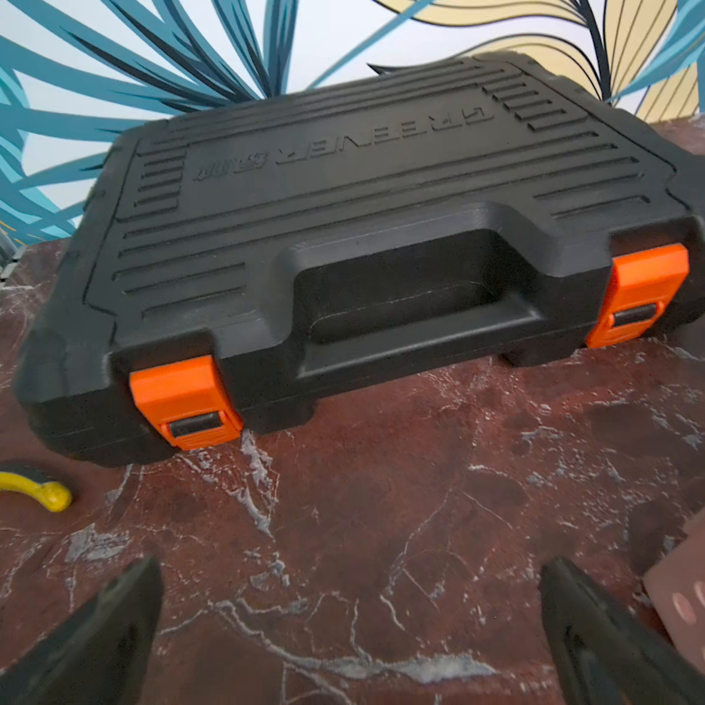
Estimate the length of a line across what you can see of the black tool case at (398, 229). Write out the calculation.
Actual size ≈ 34.4 cm
Edges: (36, 321), (695, 155)
Size in the image = √((695 − 36)² + (321 − 155)²) = 680 px
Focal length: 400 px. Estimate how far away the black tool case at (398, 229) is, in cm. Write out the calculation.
Depth = focal length × actual size ÷ size in the image = 400 × 34.4 ÷ 680 = 20.2 cm
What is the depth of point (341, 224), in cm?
20.9
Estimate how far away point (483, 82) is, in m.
0.307
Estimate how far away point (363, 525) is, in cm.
18.8
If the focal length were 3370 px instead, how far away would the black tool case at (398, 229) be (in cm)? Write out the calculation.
Depth = focal length × actual size ÷ size in the image = 3370 × 34.4 ÷ 680 = 170.5 cm
